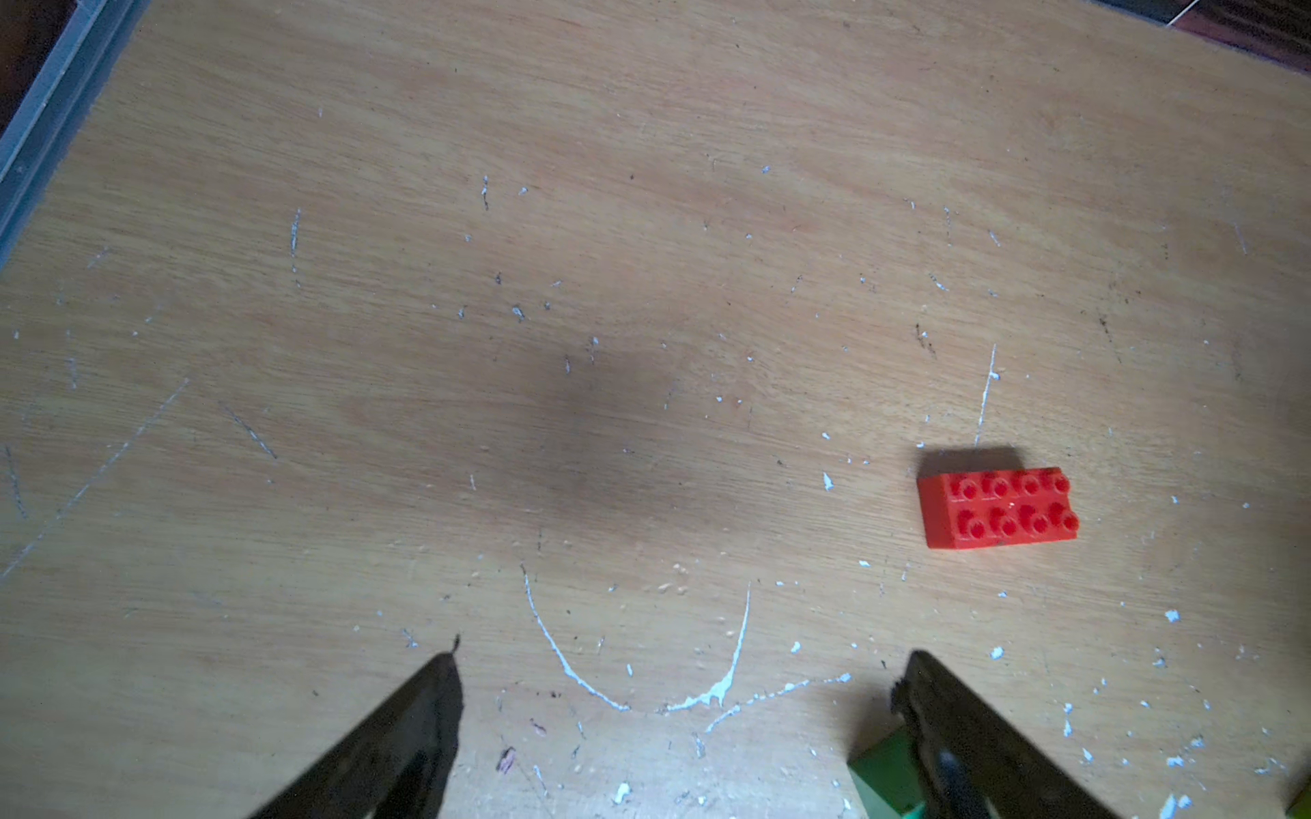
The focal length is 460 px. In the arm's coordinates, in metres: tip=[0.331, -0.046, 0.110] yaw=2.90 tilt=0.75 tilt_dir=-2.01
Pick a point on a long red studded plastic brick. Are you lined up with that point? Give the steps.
Long red studded plastic brick: pixel (980, 510)
Where the gripper would land if lowered straight down: (626, 609)
Gap right in the picture ≈ 0.159 m
Gap up in the picture ≈ 0.038 m
Picture right, in the arm's axes = (cos(yaw), sin(yaw)) = (cos(2.90), sin(2.90)) = (-0.971, 0.239)
Picture up, in the arm's axes = (-sin(yaw), cos(yaw)) = (-0.239, -0.971)
Move = gap right × picture right + gap up × picture up = 0.159 × (-0.971, 0.239) + 0.038 × (-0.239, -0.971) = (-0.163, 0.001) m
Goal = tip + move = (0.331, -0.046) + (-0.163, 0.001) = (0.168, -0.045) m
Distance to move = √((-0.163)² + 0.001²) = 0.163 m
Lined up (within 0.02 m)? 0.163 ≥ 0.02, so no
